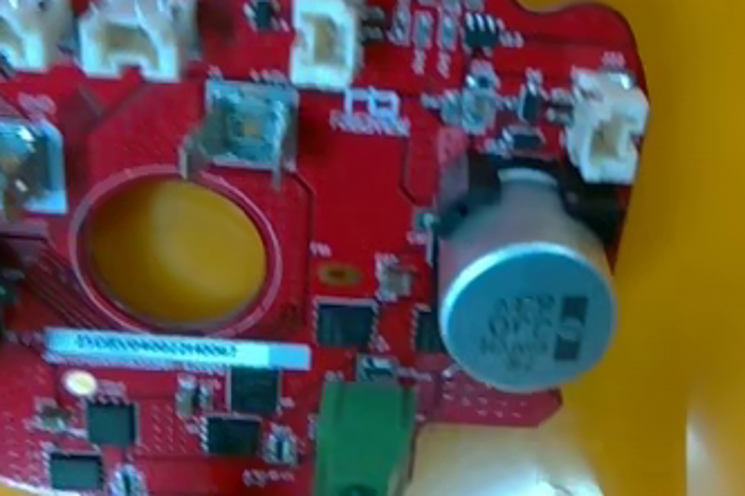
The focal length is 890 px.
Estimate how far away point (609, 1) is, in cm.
9.4
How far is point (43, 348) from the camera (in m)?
0.094
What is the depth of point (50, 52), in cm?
7.5
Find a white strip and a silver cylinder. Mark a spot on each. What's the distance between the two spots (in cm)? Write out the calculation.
White strip: pixel (57, 346), depth ≈ 9.4 cm
Silver cylinder: pixel (519, 292), depth ≈ 7.5 cm
Gap across the image ≈ 5.0 cm
Depth gap = 9.4 - 7.5 = 1.9 cm
Distance = sqrt(gap across the image^2 + depth gap^2) = sqrt(5.0^2 + 1.9^2) = 5.3 cm
